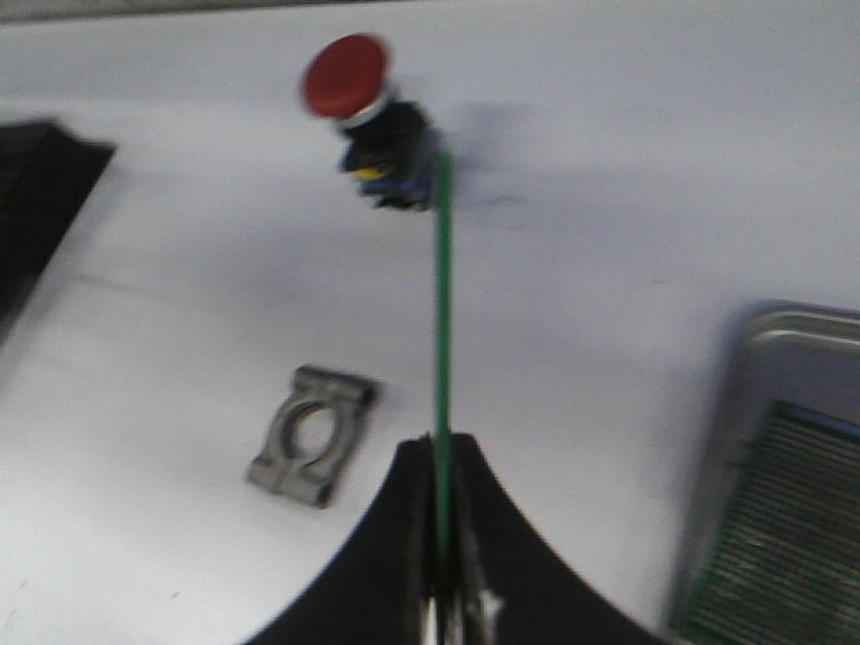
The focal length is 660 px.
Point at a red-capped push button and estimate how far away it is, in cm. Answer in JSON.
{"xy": [344, 79], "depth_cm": 26.3}
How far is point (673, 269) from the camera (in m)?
0.258
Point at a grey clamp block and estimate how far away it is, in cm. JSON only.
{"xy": [293, 473], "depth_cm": 26.9}
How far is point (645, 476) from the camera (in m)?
0.231
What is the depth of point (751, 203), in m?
0.258
